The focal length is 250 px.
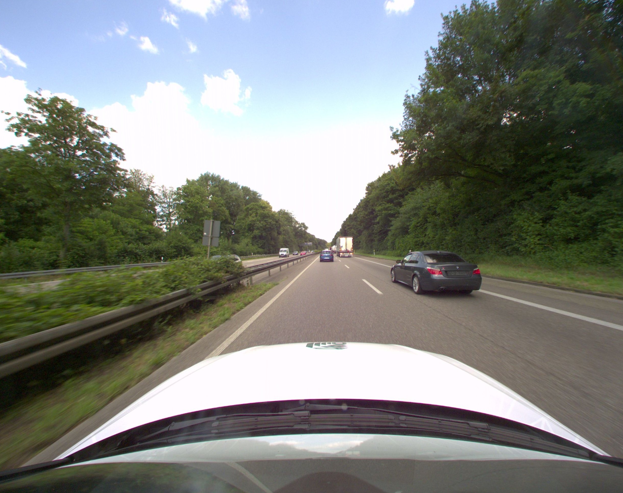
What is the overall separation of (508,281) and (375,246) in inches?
1801

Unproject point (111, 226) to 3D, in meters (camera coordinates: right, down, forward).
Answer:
(-30.36, -2.95, 39.23)

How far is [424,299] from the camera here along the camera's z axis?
717 cm

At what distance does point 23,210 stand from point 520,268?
44.4m

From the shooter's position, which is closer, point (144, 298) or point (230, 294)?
point (144, 298)

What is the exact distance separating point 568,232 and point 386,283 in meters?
9.57

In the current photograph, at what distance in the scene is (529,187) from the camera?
1462 centimetres

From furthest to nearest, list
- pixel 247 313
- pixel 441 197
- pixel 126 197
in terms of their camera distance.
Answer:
pixel 126 197, pixel 441 197, pixel 247 313

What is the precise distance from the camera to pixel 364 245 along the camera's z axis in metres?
78.8

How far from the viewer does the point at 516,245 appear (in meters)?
14.1

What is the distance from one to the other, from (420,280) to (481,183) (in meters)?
19.0

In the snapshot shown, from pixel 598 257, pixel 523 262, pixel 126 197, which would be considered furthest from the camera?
pixel 126 197

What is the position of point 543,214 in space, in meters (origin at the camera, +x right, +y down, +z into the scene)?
(13.05, -1.78, 13.25)

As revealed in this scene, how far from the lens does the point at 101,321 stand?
3.37 metres

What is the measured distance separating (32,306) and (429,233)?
96.7 ft

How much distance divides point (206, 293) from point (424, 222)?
27.8 m

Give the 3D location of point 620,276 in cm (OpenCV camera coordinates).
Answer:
(1082, 105, 810)

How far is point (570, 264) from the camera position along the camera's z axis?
35.8 ft

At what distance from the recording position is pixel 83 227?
3377cm

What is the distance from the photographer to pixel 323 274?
1512cm

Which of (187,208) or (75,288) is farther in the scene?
(187,208)

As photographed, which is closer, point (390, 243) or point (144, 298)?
point (144, 298)

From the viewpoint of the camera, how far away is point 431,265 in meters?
7.26
